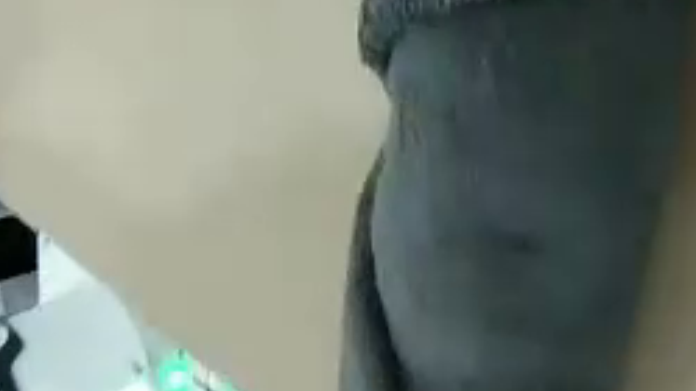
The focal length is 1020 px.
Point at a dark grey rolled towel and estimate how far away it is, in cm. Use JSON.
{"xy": [518, 135], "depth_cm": 21.4}
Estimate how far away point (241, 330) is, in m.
0.420
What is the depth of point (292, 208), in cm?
38.3
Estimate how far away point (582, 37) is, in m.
0.205
